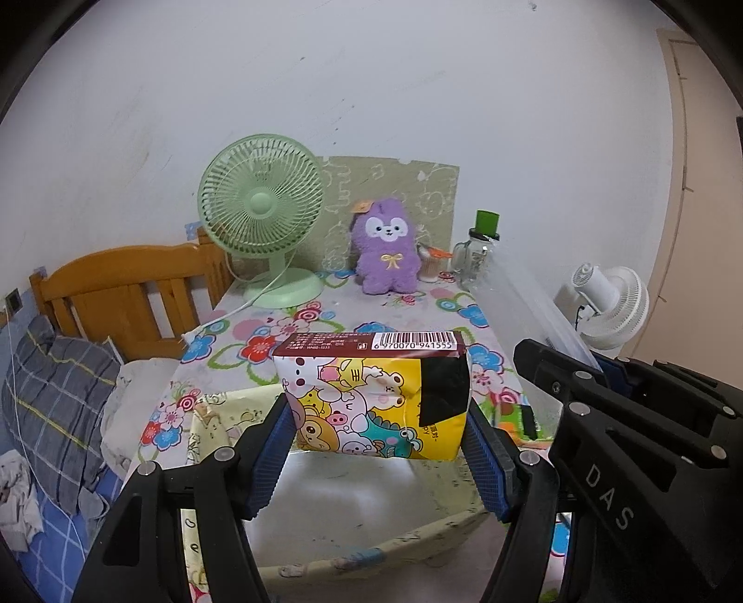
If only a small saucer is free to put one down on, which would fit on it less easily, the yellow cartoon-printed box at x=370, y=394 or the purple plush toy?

The purple plush toy

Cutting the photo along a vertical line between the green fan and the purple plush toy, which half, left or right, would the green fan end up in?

Left

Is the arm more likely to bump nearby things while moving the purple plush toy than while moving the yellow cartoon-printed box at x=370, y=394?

Yes

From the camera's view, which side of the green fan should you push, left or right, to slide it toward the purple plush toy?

Left

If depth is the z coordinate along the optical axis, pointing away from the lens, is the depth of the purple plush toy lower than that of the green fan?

No

